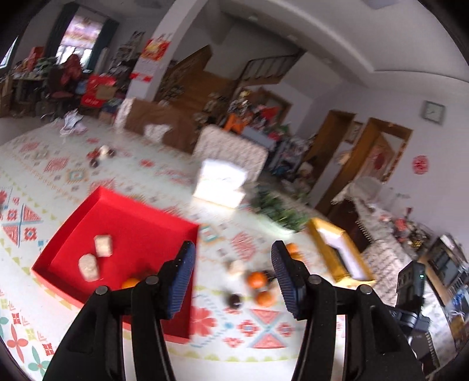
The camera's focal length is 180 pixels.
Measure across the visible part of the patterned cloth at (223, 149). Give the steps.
Physical span ≈ 41.4 cm
Opposite edges: (198, 138), (262, 167)
Span in pixels = sqrt((262 - 198)^2 + (167 - 138)^2) = 70 px
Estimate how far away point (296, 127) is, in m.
4.646
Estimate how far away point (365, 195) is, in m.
1.484
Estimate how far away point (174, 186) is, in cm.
49.4
